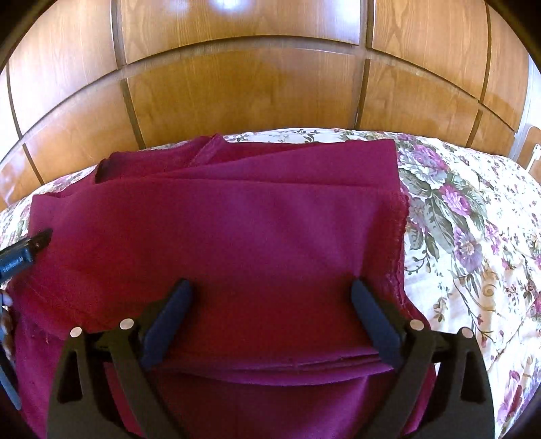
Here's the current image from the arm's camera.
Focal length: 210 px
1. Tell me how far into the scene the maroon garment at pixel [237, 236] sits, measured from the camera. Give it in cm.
11.7 centimeters
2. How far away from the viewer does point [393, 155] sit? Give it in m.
0.142 meters
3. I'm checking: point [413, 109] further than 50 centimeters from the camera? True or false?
False
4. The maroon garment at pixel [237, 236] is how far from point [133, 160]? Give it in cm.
17.2 centimeters
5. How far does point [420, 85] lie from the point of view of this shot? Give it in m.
0.250 meters
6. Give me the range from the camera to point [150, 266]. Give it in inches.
4.4 inches
